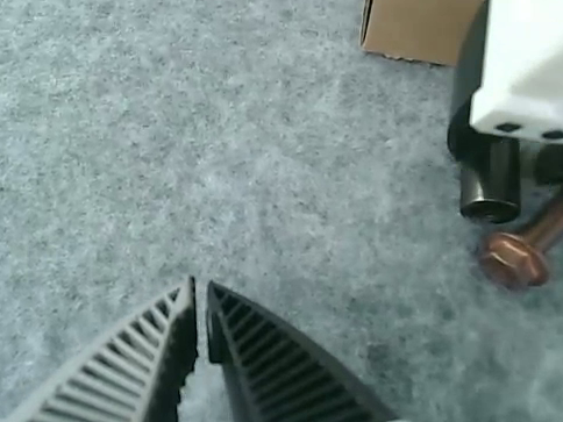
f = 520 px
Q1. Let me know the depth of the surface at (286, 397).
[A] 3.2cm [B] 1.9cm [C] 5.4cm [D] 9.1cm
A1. D

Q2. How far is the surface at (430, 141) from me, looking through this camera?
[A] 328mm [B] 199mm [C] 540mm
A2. B

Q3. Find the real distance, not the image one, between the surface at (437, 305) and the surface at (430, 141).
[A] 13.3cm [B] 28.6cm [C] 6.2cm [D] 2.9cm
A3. C

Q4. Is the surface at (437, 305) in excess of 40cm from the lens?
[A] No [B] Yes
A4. A

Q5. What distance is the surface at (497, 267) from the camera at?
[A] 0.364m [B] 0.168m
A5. B

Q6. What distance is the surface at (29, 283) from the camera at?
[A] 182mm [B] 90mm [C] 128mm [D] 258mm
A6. A

